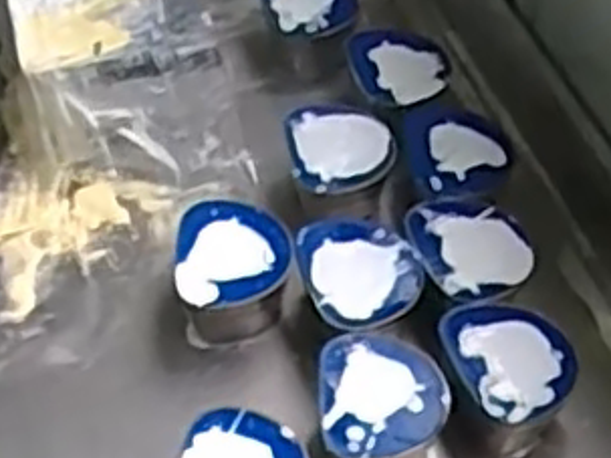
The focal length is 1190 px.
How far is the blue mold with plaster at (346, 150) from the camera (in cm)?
99.1
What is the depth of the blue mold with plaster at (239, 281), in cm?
93.8
